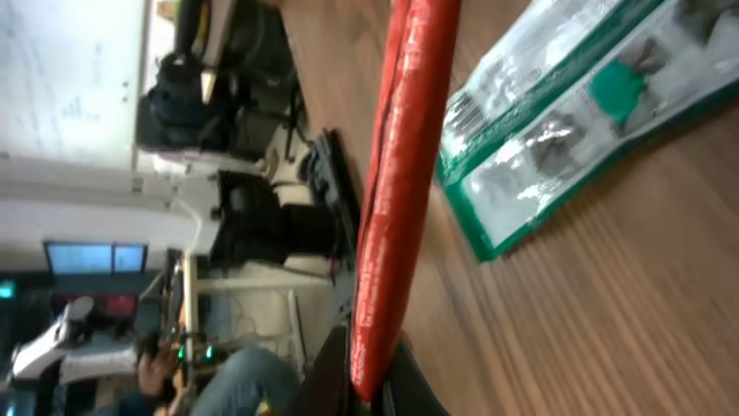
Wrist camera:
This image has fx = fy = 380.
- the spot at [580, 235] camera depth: 9 in.
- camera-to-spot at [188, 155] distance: 111 in.
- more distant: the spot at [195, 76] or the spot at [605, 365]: The spot at [195, 76].
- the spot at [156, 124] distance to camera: 92 in.
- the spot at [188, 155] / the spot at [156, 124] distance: 20 in.
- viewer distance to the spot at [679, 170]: 7 in.
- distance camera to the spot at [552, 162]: 9 in.
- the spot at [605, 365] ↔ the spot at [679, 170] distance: 5 in.
